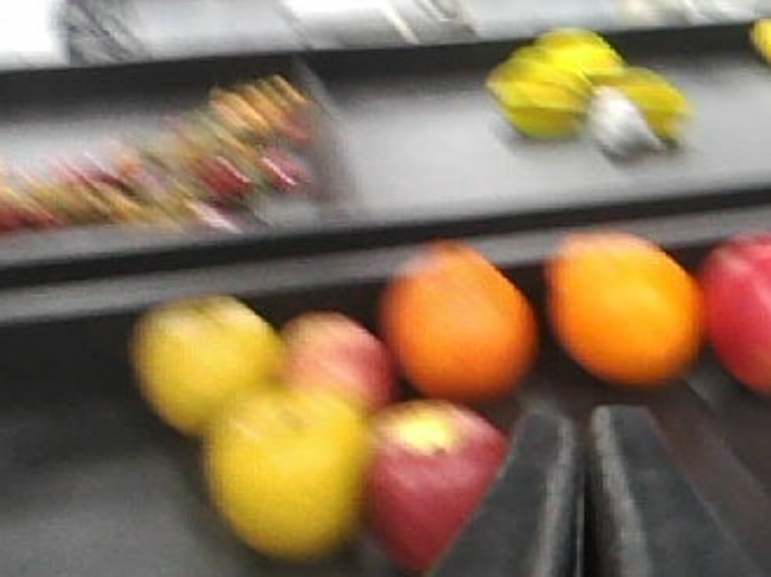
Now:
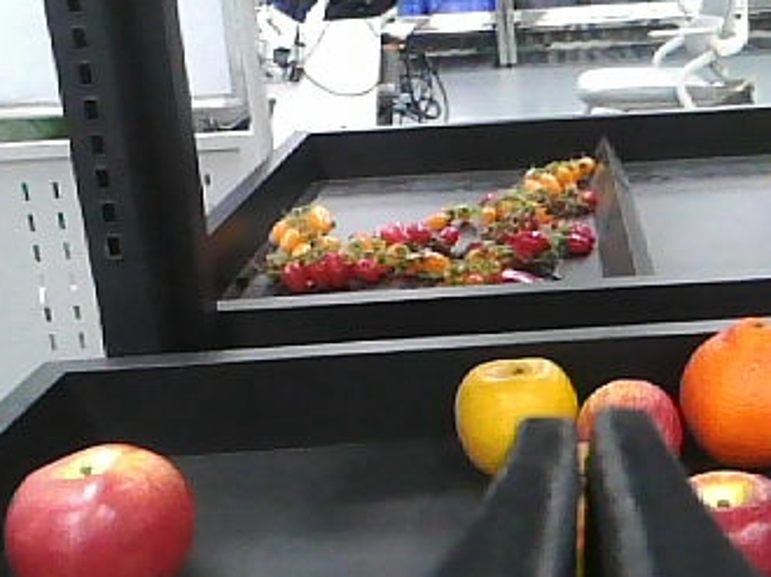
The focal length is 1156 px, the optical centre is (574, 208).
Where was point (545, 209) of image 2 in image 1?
[247, 146]
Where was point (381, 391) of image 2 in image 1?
[61, 355]
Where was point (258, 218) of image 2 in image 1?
out of view
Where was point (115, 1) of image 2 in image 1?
out of view
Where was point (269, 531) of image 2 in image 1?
out of view
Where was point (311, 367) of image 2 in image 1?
out of view
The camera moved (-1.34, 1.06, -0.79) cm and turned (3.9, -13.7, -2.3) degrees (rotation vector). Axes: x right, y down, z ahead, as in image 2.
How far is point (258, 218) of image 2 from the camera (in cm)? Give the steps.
In image 1: out of view, so can't triangulate
Estimated depth ~ 125.6 cm
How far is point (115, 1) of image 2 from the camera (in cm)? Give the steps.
In image 1: out of view, so can't triangulate
Estimated depth ~ 77.5 cm
